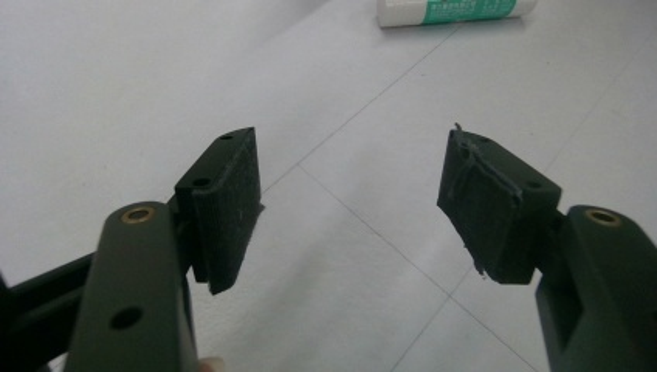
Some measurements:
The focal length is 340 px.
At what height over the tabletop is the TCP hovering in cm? Around 5.3 cm.
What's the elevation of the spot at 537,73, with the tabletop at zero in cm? Around 0.0 cm.
